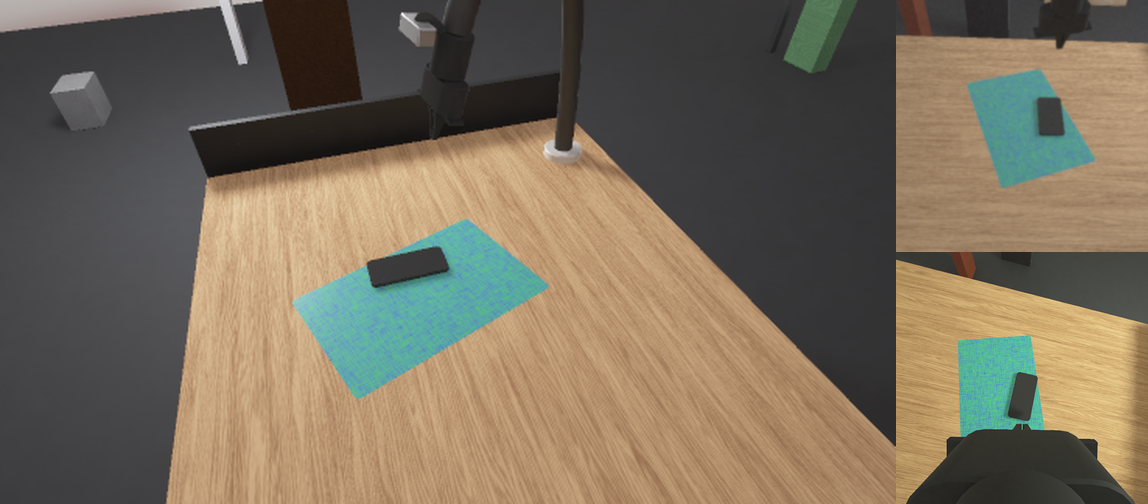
Prompt: checking depth order, pixel (1094, 253) or pixel (1035, 364) nearer the camera?
Response: Pixel (1035, 364)

Prompt: Estimate the camera's range to the phone at (1022, 396). A rough figure will do.
Response: 42 cm

Prompt: From the camera's point of view, is pixel (1099, 368) more than 98 cm away? True or false?
Response: False

